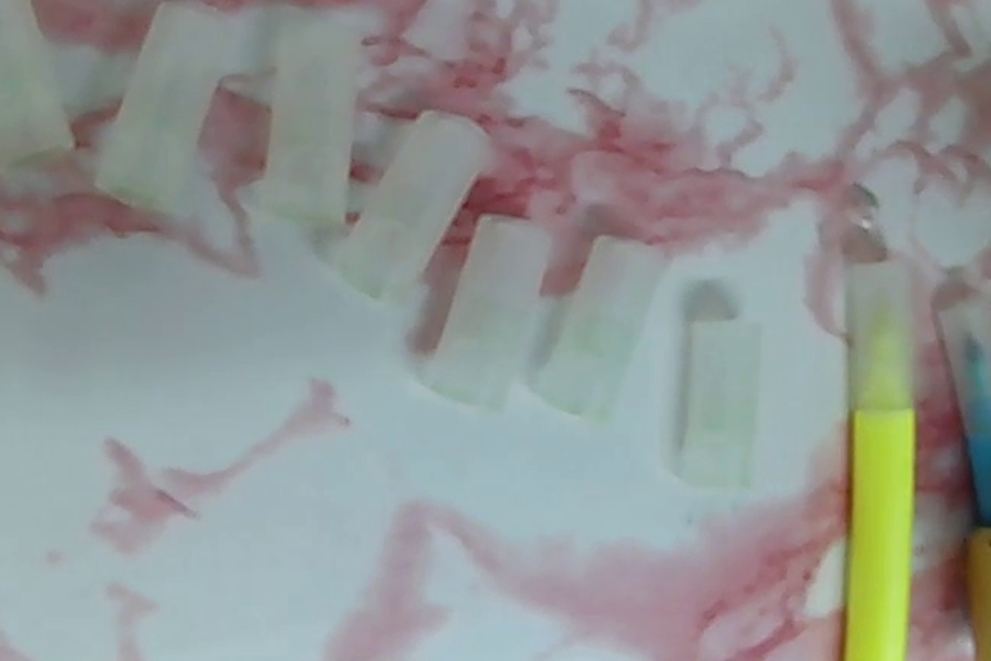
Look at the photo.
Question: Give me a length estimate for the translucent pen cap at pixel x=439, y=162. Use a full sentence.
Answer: Taking its longest dimension, the translucent pen cap at pixel x=439, y=162 measures about 4.0cm.

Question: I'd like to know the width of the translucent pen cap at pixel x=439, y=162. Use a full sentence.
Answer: The width of the translucent pen cap at pixel x=439, y=162 is 1.6cm.

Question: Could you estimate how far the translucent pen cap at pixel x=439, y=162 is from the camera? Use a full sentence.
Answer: The translucent pen cap at pixel x=439, y=162 appears at a camera distance of 20.5cm.

